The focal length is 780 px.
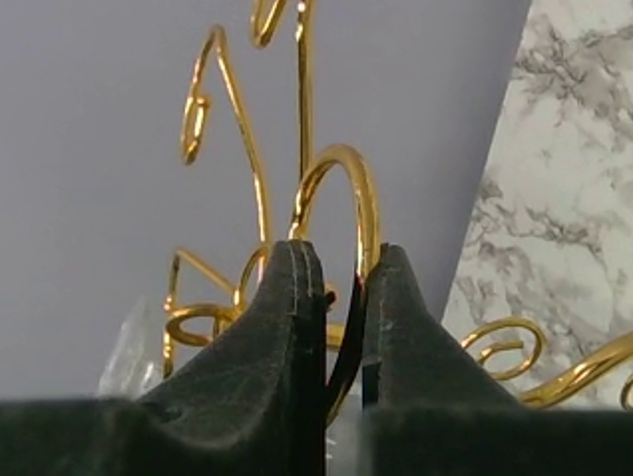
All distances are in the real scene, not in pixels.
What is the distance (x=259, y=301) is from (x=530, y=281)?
55.8cm

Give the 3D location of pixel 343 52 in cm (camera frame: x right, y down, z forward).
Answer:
(2.5, -16.9, 70.1)

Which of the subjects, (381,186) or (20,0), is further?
(381,186)

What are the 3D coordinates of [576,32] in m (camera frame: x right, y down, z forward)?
(0.215, -0.169, 0.618)

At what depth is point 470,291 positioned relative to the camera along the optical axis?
28.33 inches

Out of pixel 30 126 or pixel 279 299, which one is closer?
pixel 279 299

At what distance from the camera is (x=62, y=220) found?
675 mm

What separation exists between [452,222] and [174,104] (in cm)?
29.9

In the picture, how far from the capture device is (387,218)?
762 mm

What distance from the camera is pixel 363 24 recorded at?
69.8 centimetres

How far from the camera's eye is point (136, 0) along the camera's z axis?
0.64 metres

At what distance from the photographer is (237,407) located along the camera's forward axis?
7.8 cm

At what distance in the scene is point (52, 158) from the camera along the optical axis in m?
0.66

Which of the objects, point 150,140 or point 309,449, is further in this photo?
point 150,140

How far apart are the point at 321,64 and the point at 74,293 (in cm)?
29.3

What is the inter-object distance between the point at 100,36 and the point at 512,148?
0.36 meters

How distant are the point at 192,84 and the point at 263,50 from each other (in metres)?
0.07

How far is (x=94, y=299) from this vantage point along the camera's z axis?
70.3 cm

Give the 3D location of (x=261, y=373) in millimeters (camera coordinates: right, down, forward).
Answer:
(-6, 14, 87)

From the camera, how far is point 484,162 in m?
0.78

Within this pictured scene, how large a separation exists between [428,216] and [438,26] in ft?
0.61

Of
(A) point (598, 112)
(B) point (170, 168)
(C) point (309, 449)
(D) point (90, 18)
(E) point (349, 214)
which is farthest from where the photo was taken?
(E) point (349, 214)

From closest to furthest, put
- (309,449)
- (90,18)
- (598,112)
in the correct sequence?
(309,449) < (598,112) < (90,18)
